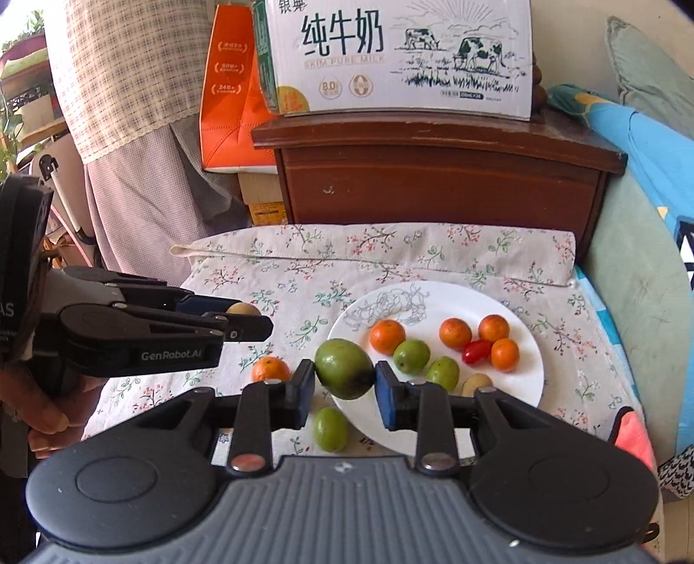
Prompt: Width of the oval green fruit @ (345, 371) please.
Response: 2.9 cm

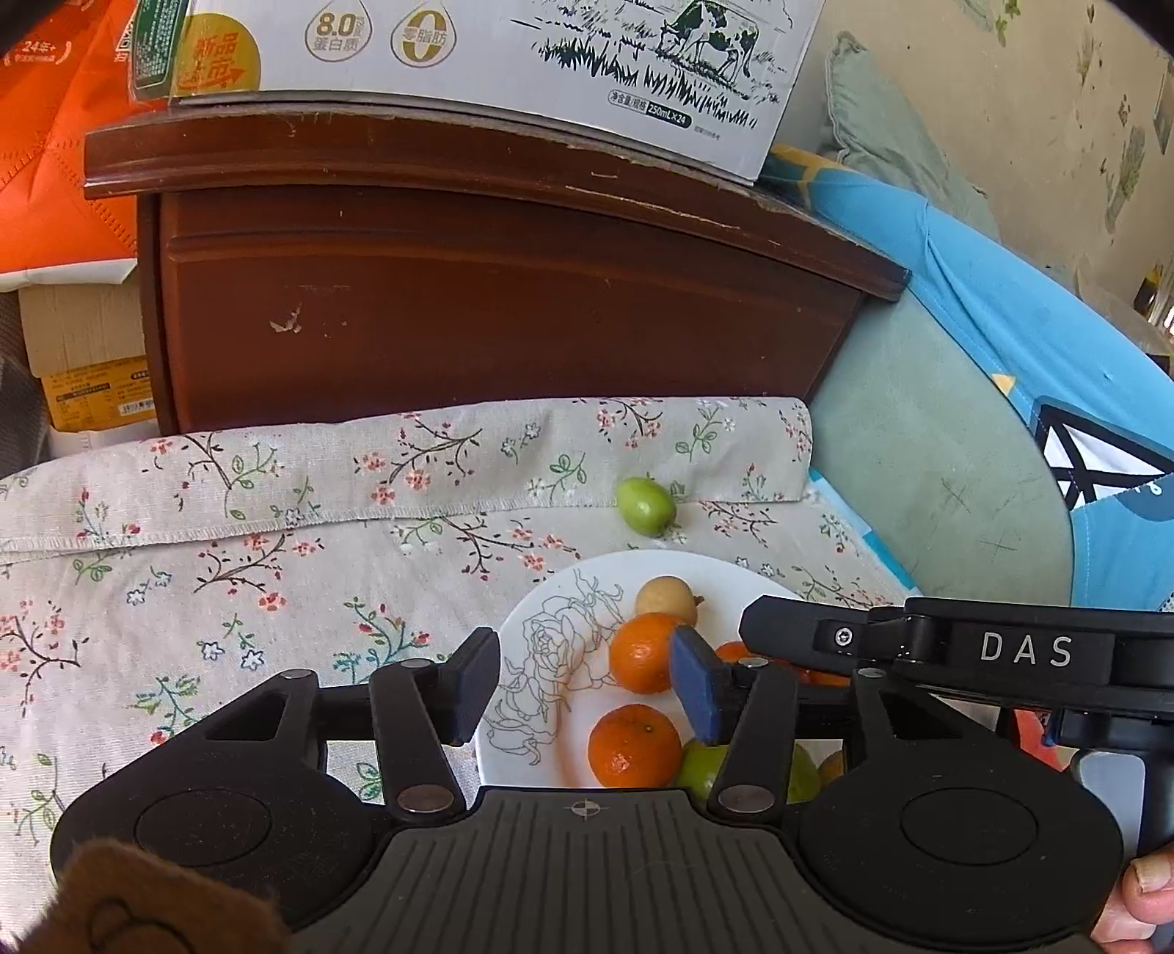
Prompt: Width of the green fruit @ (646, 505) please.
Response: 3.4 cm

